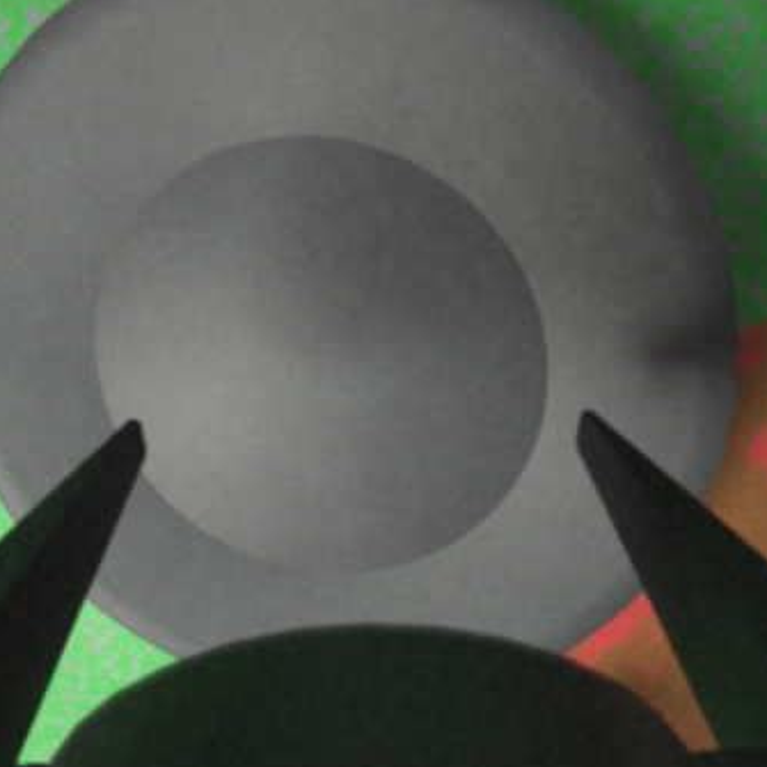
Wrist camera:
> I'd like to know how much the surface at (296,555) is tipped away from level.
0°
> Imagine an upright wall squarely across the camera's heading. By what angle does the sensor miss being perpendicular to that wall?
23°
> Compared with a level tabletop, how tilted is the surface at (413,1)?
20°
